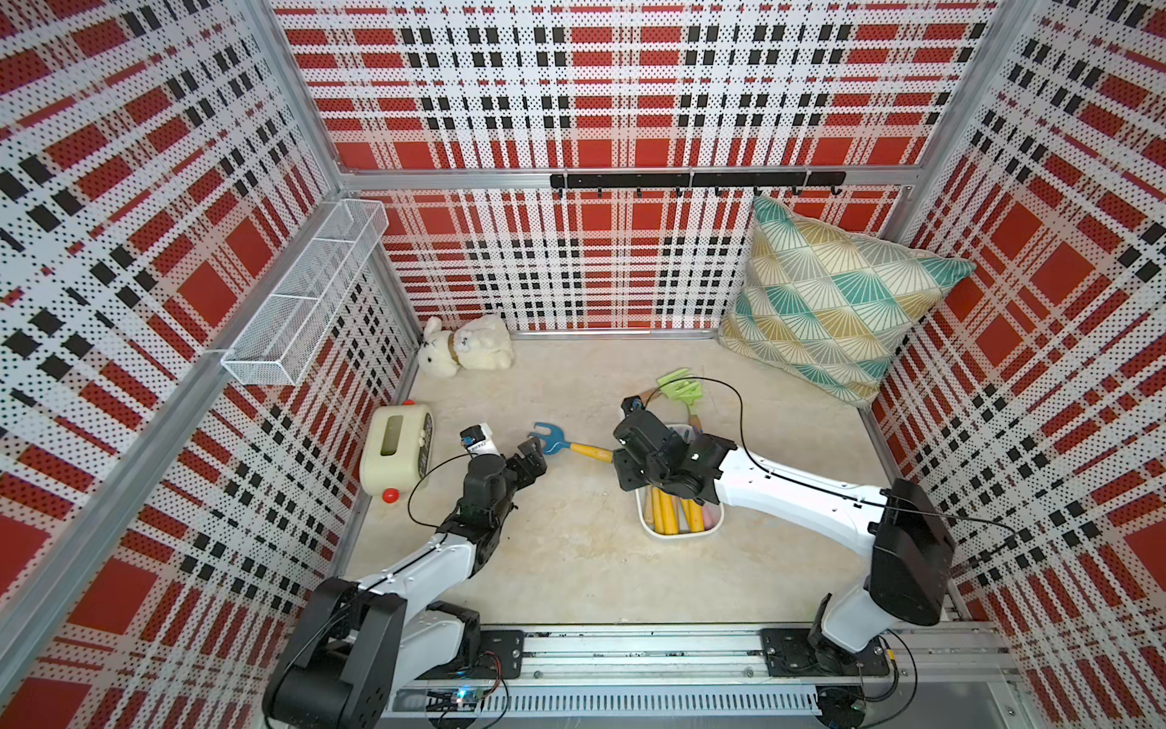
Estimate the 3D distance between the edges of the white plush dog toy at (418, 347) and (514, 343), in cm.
23.2
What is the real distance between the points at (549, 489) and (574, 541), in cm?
12.5
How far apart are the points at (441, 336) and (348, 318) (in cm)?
20.8
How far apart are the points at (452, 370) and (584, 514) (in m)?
0.49
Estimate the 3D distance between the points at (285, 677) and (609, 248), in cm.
94.6
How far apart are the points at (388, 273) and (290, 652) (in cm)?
88.2
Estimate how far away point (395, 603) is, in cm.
44.2
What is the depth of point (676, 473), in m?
0.59
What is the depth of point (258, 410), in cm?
72.1
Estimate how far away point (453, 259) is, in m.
1.10
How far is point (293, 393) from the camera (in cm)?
80.3
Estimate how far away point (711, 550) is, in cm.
86.7
